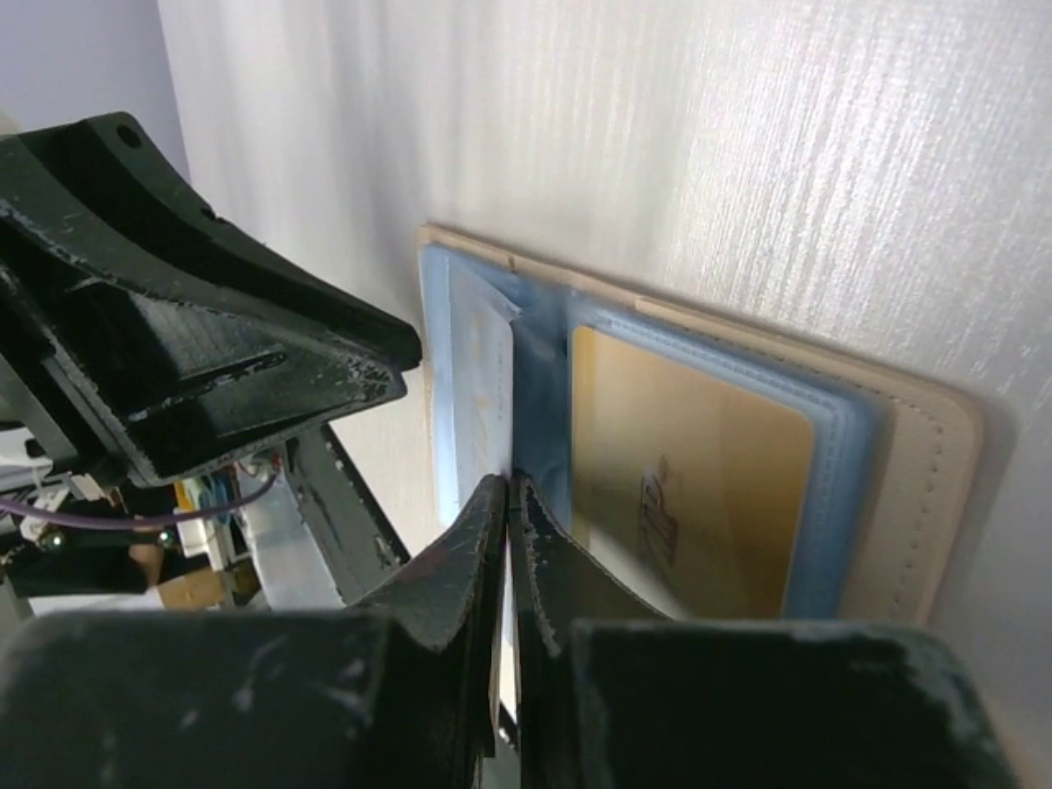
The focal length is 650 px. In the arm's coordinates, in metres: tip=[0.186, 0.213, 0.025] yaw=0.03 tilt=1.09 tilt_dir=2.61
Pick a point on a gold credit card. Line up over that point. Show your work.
Gold credit card: pixel (692, 464)
Going straight down, the gripper lands at: (563, 471)
Offset right in the image ≈ 0.044 m
Offset up in the image ≈ 0.023 m
Image right, in the arm's axes = (cos(yaw), sin(yaw)) = (cos(0.03), sin(0.03)) = (1.000, 0.030)
Image up, in the arm's axes = (-sin(yaw), cos(yaw)) = (-0.030, 1.000)
Move = offset right × image right + offset up × image up = 0.044 × (1.000, 0.030) + 0.023 × (-0.030, 1.000) = (0.043, 0.024) m
Goal = tip + move = (0.186, 0.213) + (0.043, 0.024) = (0.229, 0.237) m
Length of the move = √(0.043² + 0.024²) = 0.049 m
Lined up already (within 0.02 m)? 0.049 ≥ 0.02, so no
